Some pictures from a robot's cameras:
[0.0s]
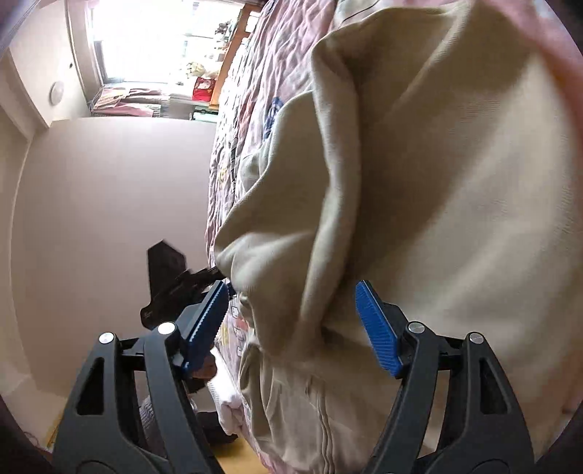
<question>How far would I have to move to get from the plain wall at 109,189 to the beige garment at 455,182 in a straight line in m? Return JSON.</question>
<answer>{"result_m": 2.120}</answer>
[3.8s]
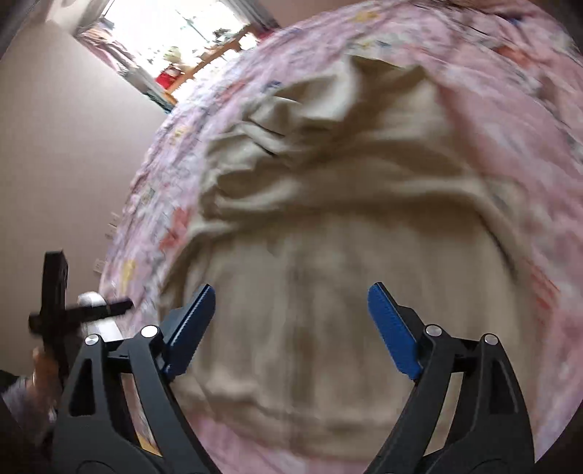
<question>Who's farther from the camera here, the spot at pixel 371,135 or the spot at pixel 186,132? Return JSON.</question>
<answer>{"result": "spot at pixel 186,132"}</answer>
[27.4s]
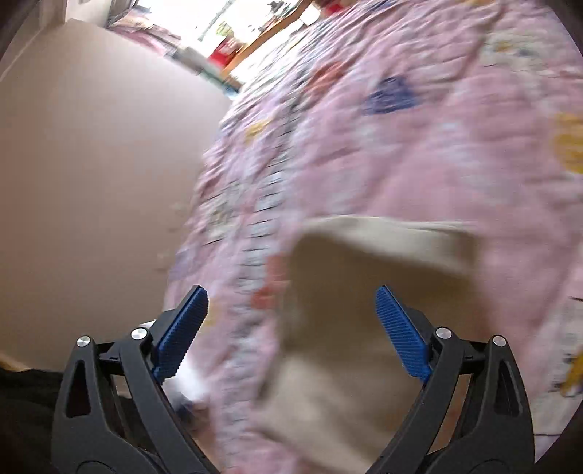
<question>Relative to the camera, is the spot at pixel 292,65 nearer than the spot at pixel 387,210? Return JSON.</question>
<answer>{"result": false}</answer>
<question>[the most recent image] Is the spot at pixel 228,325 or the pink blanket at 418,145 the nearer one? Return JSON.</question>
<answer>{"result": "pink blanket at 418,145"}</answer>
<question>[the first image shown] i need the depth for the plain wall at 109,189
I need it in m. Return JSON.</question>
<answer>{"result_m": 1.423}</answer>
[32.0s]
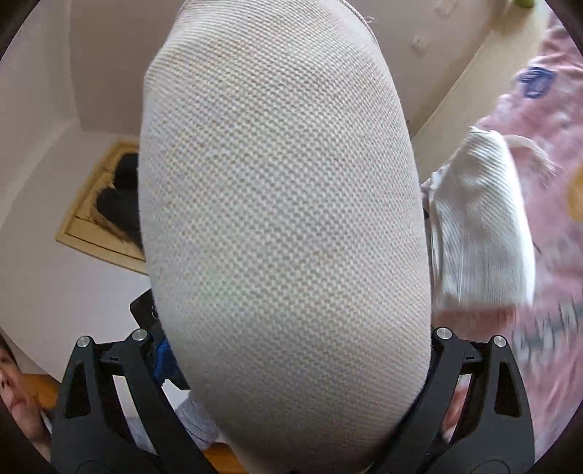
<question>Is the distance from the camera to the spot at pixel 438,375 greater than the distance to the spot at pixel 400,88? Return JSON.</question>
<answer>{"result": false}</answer>
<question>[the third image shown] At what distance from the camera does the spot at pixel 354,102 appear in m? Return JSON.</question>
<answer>{"result_m": 0.426}</answer>
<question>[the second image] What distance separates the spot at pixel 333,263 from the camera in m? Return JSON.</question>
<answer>{"result_m": 0.295}</answer>
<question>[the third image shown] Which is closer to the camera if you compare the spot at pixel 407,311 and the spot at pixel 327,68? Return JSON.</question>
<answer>{"result": "spot at pixel 407,311"}</answer>
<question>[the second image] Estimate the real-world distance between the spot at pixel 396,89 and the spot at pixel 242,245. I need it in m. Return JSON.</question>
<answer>{"result_m": 0.415}</answer>
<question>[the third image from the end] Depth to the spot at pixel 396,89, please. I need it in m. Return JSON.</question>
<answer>{"result_m": 0.346}</answer>
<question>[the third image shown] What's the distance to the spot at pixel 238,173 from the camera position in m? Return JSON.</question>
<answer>{"result_m": 0.638}</answer>
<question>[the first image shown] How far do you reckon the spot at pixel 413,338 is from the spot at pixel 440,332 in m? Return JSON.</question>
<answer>{"result_m": 0.094}</answer>
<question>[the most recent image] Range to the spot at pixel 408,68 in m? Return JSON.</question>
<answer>{"result_m": 1.020}</answer>
